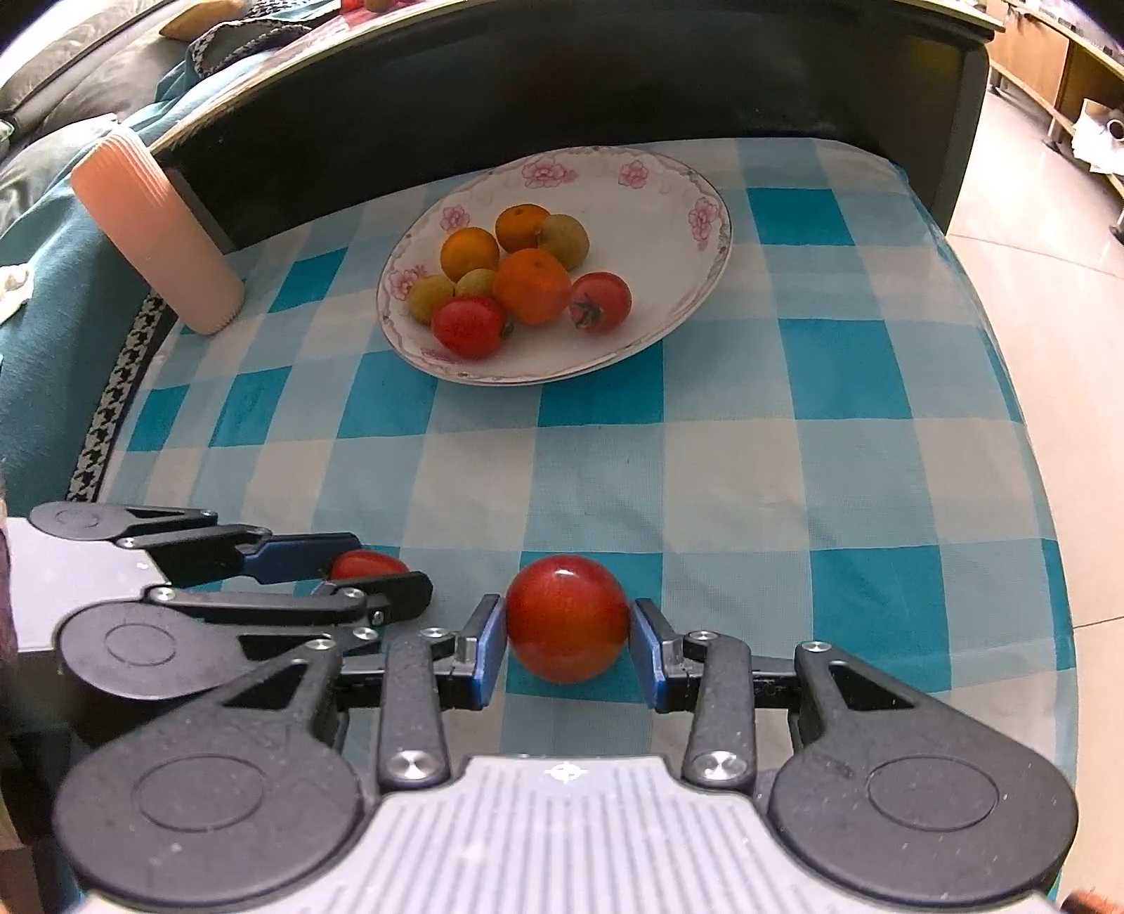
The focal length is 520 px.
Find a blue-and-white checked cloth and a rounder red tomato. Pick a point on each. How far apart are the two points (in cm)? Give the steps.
Blue-and-white checked cloth: at (703, 458), depth ≈ 20.8 cm
Rounder red tomato: at (567, 617), depth ≈ 13.6 cm
Difference across the image ≈ 7.3 cm
Depth difference = 20.8 − 13.6 = 7.2 cm
Distance = √(difference across the image² + depth difference²) = √(7.3² + 7.2²) = 10.3 cm
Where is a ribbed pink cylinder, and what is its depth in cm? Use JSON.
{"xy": [159, 233], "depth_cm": 24.6}
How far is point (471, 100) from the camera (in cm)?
27.3
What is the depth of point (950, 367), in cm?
19.4
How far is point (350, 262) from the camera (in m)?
0.329
